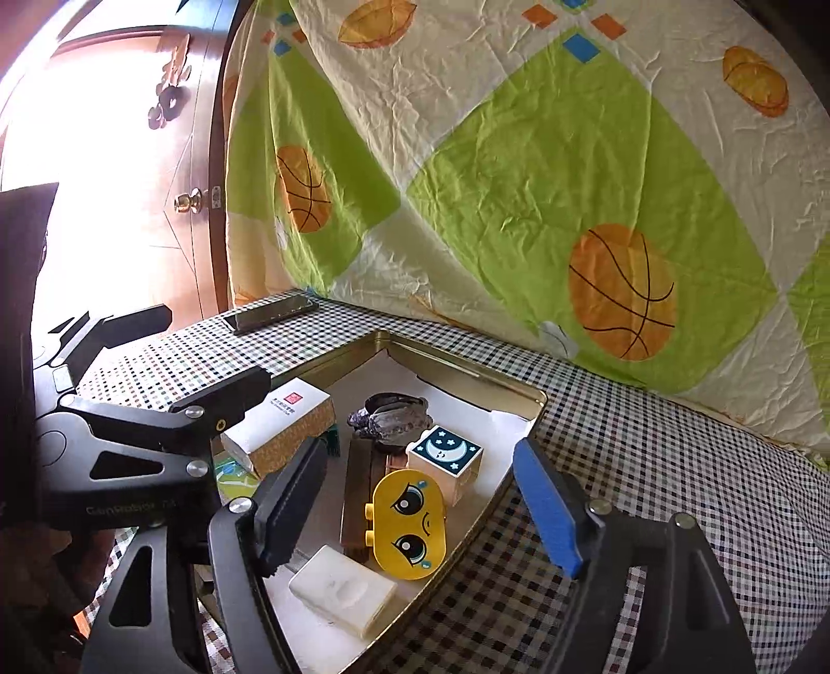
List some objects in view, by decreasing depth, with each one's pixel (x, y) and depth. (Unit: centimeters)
black smartphone: [246, 320]; 45.0 cm
metal tray: [488, 389]; 30.0 cm
dark brown bar: [358, 487]; 19.3 cm
moon print toy block: [454, 461]; 18.3 cm
white cardboard box: [270, 433]; 18.2 cm
yellow cartoon face toy: [406, 512]; 15.3 cm
white soap bar: [349, 594]; 12.5 cm

